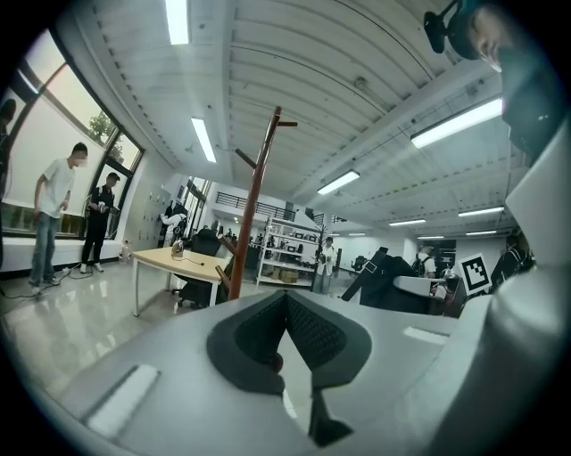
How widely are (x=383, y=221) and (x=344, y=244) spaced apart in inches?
71.63

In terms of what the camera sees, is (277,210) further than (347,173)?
Yes

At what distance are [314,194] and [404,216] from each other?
326.5cm

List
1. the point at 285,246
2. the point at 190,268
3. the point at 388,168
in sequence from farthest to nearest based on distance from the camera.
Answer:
the point at 285,246 > the point at 388,168 > the point at 190,268

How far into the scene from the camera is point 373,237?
16.062ft

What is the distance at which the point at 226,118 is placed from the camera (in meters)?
1.495

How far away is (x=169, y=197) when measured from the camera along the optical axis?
2.858m

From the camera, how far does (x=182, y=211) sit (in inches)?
142.79

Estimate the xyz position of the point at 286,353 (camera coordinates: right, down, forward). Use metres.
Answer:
(0.045, 1.455, 1.224)

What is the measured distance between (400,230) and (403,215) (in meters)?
1.097

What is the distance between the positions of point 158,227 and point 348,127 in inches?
171.37

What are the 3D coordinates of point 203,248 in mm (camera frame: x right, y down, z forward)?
(-1295, 339, 2003)

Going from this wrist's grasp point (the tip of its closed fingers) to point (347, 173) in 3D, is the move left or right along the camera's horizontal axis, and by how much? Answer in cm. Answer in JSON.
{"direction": "right", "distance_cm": 104.0}

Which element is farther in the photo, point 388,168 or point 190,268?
point 388,168

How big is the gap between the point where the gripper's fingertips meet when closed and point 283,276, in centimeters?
350.4

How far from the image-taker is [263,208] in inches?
212.01

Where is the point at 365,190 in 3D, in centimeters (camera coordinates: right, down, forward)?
(197.1, -91.8, 285.9)

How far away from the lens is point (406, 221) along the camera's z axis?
350.3 cm

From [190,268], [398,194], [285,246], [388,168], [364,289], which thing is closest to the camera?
[364,289]

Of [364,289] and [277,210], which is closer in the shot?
[364,289]

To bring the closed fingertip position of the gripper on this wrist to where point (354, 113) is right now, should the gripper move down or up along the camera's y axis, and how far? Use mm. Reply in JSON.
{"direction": "up", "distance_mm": 1442}

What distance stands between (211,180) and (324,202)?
11.504 feet

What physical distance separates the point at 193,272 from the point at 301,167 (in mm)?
2624

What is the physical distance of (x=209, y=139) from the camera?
168.9cm

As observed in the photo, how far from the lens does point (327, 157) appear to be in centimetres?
215.9

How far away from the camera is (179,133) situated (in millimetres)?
1915

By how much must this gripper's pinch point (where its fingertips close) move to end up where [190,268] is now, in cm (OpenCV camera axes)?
(-91.8, 34.4, 103.2)
